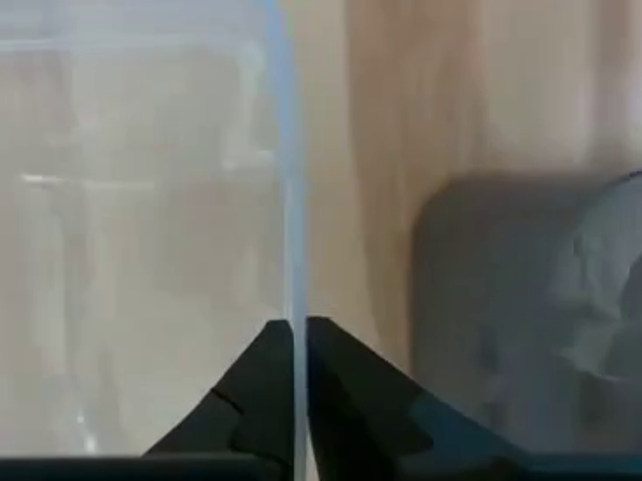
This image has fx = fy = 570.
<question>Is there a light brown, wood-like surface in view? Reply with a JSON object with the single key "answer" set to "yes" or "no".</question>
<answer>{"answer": "yes"}</answer>
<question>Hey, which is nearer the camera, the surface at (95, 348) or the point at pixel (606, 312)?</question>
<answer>The surface at (95, 348)</answer>
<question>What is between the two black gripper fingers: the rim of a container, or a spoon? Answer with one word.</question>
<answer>Rim</answer>
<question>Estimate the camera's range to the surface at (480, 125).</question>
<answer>20.1 centimetres</answer>
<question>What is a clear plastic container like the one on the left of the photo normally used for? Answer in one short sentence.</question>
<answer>It is normally used for storing or holding things.</answer>
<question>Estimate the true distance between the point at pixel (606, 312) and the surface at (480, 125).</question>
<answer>8.2 centimetres</answer>
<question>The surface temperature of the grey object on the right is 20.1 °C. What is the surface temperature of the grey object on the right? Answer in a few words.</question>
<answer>20.1 °C</answer>
